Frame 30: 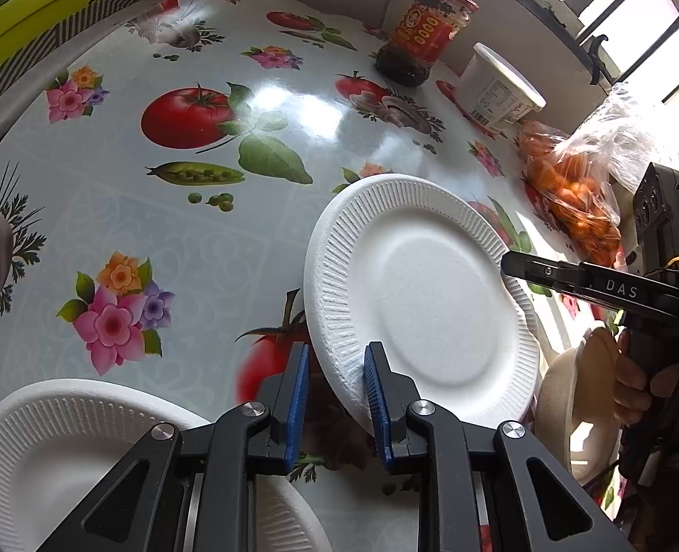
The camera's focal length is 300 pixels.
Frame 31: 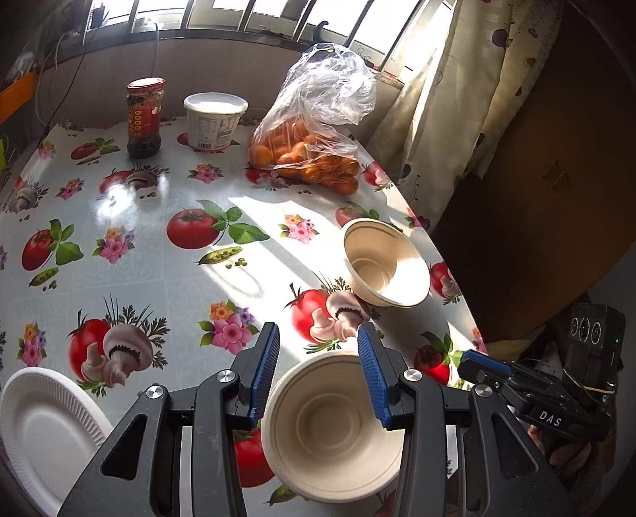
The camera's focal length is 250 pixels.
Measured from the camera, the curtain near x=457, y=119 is 43.2 cm away.
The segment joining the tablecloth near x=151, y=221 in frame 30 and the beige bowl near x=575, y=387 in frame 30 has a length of 25.8 cm.
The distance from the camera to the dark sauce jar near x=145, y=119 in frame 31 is 26.1 cm.
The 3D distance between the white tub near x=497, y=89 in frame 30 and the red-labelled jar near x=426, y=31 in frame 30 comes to 11.3 cm.
